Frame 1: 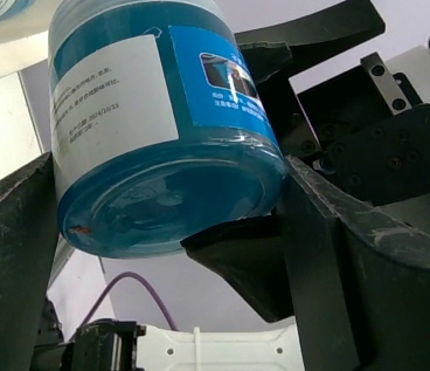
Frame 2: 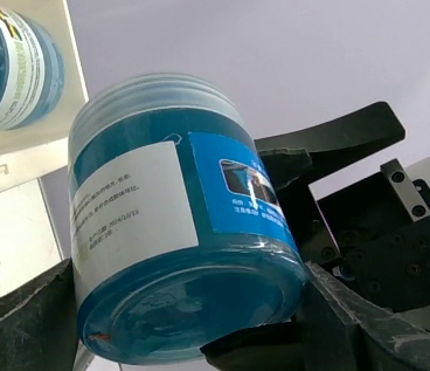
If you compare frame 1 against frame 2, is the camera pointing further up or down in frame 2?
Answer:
up
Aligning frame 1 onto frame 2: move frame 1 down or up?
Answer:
down
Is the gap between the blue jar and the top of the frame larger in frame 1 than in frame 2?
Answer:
no
